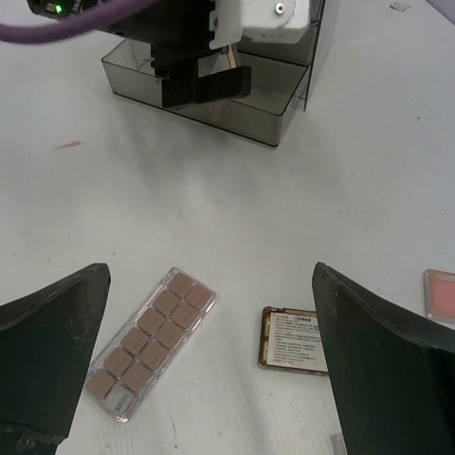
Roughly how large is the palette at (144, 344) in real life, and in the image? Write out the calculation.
Physical span: about 12.9 cm
Endpoints: (99, 405), (195, 279)
Span in pixels = sqrt((195 - 99)^2 + (405 - 279)^2) = 158 px
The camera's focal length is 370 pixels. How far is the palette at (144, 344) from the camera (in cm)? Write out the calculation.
Distance = focal length * physical span / span in pixels = 370 * 12.9 / 158 = 30.2 cm
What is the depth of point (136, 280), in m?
0.358
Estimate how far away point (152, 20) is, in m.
0.254
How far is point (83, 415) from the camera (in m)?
0.296
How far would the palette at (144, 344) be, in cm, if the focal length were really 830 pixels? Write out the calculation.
Distance = focal length * physical span / span in pixels = 830 * 12.9 / 158 = 67.8 cm
